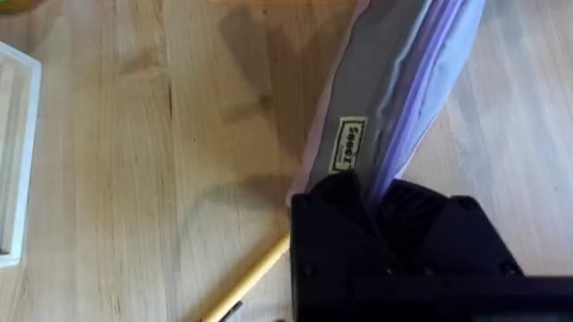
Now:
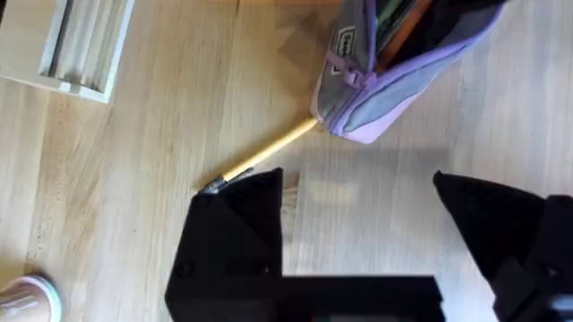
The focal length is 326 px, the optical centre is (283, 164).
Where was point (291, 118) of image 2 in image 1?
[271, 230]
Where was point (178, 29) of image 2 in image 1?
[100, 147]
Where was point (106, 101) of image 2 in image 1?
[15, 262]
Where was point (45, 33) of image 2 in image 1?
out of view
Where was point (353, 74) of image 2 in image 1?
moved
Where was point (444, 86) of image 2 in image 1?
[440, 153]
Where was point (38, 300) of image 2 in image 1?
out of view
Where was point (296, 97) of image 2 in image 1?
[270, 201]
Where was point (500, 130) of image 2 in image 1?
[519, 191]
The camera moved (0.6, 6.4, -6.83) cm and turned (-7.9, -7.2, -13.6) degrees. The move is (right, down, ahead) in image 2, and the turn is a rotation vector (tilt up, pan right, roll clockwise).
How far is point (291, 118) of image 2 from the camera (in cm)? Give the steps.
Match in image 1: (271, 230)
Lens distortion: small
With the camera's turn undone = (271, 230) rotated by (7.9, 7.2, 13.6) degrees = (302, 185)
Disparity in y = 185 − 118 = 67 px
Pixels from centre = 185 − 164 = 21 px
Depth = (focal length × move down − pixels from centre × move ahead) ÷ disparity = (326 × 6.4 − 21 × (-6.83)) ÷ 67 = (2086.4 − (-143.43)) ÷ 67 = 2229.83 ÷ 67 = 33.3 cm
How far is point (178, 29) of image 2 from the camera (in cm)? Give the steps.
Match in image 1: (100, 147)
Lens distortion: small
With the camera's turn undone = (100, 147) rotated by (7.9, 7.2, 13.6) degrees = (160, 67)
Disparity in y = 67 − 29 = 38 px
Pixels from centre = 67 − 164 = -97 px
Depth = (focal length × move down − pixels from centre × move ahead) ÷ disparity = (326 × 6.4 − (-97) × (-6.83)) ÷ 38 = (2086.4 − 662.51) ÷ 38 = 1423.89 ÷ 38 = 37.5 cm
